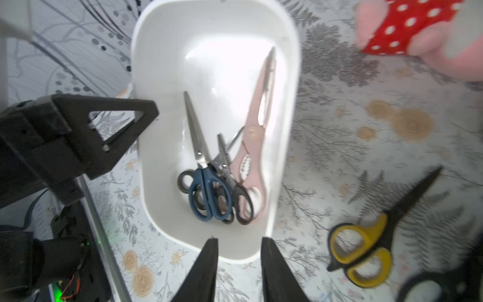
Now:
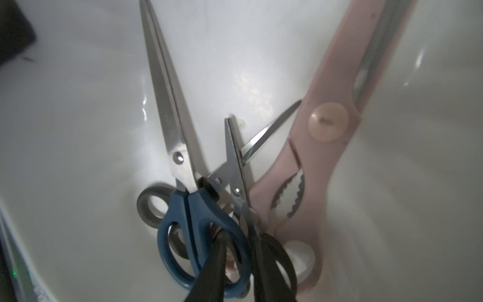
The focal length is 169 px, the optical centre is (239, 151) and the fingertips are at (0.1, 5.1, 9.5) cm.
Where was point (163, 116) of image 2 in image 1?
[192, 136]
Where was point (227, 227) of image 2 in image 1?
[221, 182]
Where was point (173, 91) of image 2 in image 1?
[196, 125]
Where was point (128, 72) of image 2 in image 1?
[177, 118]
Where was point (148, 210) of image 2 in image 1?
[182, 184]
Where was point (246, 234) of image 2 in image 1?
[230, 187]
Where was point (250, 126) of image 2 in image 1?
[227, 137]
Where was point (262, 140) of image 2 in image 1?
[232, 142]
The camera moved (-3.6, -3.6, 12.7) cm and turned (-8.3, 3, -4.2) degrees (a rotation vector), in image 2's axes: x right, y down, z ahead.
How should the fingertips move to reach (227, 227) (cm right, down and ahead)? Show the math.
Same point in image 1: (221, 182)
Lens distortion: small
Without the rotation = (221, 182) rotated by (8.3, -3, 4.2) degrees = (211, 156)
Disparity in y = 156 − 227 = -71 px
Pixels from centre = 156 − 151 = 5 px
Depth = (focal length × move down − pixels from centre × move ahead) / disparity = (169 × (-3.6) − 5 × 12.7) / (-71) = (-608.4 − 63.5) / (-71) = -671.9 / (-71) = 9.5 cm
Right of the camera ≈ -0.6 cm
Down from the camera ≈ 4.0 cm
Offset = (right, down, depth) − fingertips = (-0.6, 4.0, 9.5) − (0.1, 5.1, 9.5) = (-0.7, -1.1, 0.0) cm
Between the fingers? yes
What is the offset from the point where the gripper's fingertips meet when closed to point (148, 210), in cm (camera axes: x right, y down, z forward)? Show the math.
Same point in image 1: (182, 184)
Lens distortion: small
Without the rotation = (182, 184) rotated by (8.3, -3, 4.2) degrees = (172, 155)
Disparity in y = 155 − 210 = -55 px
Pixels from centre = 155 − 151 = 4 px
Depth = (focal length × move down − pixels from centre × move ahead) / disparity = (169 × (-3.6) − 4 × 12.7) / (-55) = (-608.4 − 50.8) / (-55) = -659.2 / (-55) = 12.0 cm
Right of the camera ≈ -6.5 cm
Down from the camera ≈ 3.9 cm
Offset = (right, down, depth) − fingertips = (-6.5, 3.9, 12.0) − (0.1, 5.1, 9.5) = (-6.6, -1.2, 2.5) cm
Between the fingers? no
